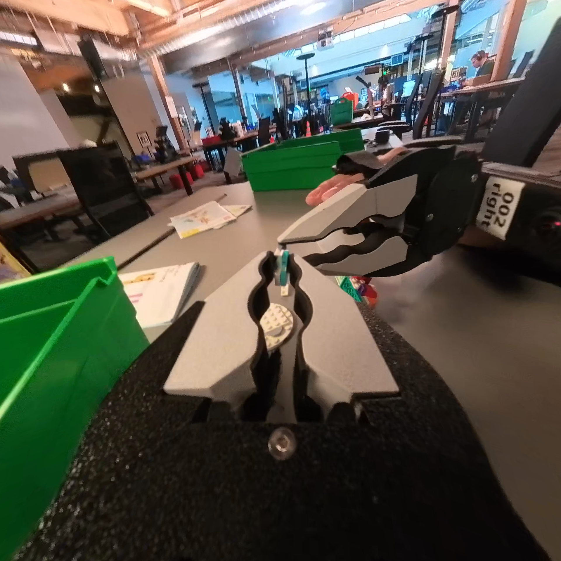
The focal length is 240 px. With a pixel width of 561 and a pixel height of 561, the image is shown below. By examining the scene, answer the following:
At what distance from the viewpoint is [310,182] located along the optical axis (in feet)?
1.98

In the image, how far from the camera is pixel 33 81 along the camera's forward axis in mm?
4832

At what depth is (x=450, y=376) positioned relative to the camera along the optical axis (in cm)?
16.3

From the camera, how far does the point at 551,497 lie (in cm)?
11.0

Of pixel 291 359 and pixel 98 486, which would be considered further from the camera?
pixel 291 359

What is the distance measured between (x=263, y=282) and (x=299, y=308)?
0.02 meters

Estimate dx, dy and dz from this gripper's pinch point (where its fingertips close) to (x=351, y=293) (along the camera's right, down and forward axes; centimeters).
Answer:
(6.1, 2.6, 5.1)

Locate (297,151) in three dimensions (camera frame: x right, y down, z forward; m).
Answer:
(0.040, -0.310, 0.565)

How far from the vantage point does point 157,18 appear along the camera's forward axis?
194.74 inches

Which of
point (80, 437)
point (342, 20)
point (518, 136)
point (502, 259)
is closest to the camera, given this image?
point (80, 437)

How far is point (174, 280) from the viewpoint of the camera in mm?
316

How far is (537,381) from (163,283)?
0.37 meters

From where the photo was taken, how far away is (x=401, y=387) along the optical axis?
0.07 metres

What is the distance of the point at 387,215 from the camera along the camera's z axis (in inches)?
6.50

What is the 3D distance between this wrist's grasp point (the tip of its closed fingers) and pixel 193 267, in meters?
0.23

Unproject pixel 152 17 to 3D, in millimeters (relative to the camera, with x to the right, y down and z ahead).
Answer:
(-2697, -5556, 4965)

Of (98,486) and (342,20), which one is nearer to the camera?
(98,486)

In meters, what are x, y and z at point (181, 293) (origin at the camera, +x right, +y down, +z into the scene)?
(-0.124, 0.016, 0.296)

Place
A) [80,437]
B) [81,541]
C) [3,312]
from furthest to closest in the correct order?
[3,312], [80,437], [81,541]

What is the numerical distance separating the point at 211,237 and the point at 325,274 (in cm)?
34.5

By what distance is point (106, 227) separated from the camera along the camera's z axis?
1.84 meters

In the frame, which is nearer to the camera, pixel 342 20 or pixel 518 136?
pixel 518 136

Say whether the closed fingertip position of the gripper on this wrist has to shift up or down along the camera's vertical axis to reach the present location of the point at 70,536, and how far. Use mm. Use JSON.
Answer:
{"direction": "down", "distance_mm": 57}

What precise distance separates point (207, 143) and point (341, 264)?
5054 millimetres

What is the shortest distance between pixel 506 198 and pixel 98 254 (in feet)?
2.05

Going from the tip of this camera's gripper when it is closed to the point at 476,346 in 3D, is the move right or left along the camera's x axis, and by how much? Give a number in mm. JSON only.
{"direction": "right", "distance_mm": 148}

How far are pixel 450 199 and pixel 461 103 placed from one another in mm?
5654
